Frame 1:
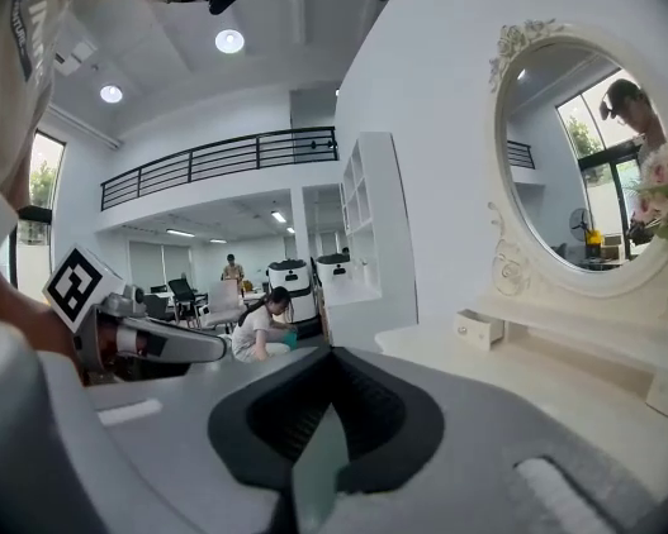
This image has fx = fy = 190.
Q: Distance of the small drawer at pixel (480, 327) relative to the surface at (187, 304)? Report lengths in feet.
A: ~11.7 feet
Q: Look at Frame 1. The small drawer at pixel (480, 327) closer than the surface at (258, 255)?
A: yep
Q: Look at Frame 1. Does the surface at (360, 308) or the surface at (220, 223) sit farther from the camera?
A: the surface at (220, 223)
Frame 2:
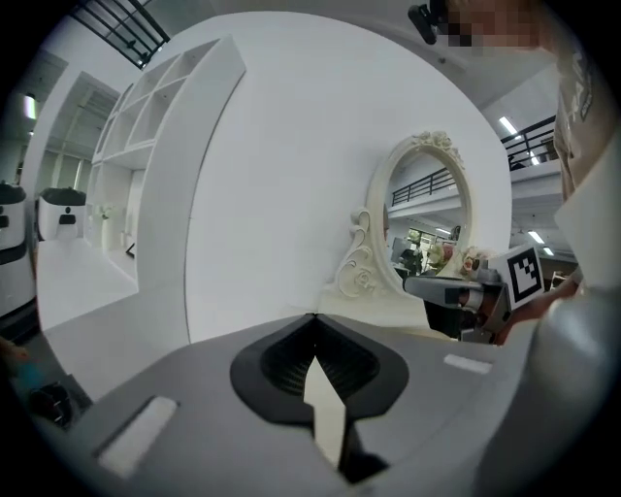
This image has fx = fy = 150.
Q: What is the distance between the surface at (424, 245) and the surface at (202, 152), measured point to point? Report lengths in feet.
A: ~3.4 feet
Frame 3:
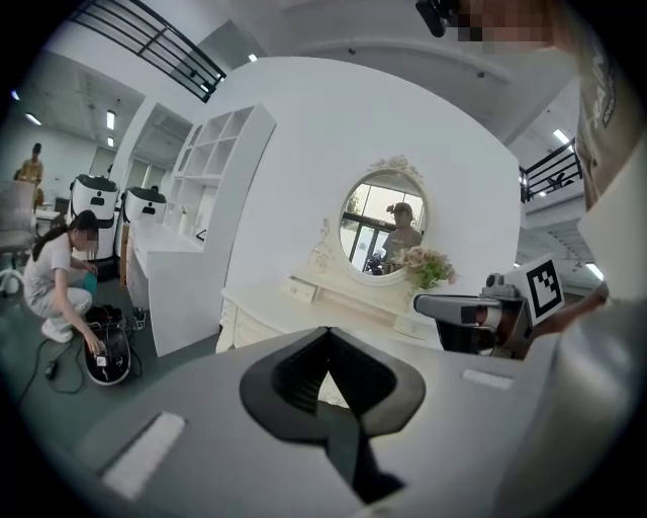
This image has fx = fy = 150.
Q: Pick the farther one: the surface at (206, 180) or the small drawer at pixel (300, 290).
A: the surface at (206, 180)
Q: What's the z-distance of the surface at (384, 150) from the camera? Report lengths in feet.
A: ~2.5 feet
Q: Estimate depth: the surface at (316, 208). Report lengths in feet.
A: ~2.9 feet
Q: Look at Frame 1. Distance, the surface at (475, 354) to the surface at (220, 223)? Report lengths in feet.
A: ~17.1 feet
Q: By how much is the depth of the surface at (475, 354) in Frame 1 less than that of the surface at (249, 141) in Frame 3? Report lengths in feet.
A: 1.5 feet
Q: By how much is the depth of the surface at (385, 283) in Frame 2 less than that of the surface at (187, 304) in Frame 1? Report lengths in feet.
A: 7.1 feet
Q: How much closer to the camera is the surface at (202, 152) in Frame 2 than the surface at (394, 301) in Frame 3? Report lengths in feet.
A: 0.8 feet
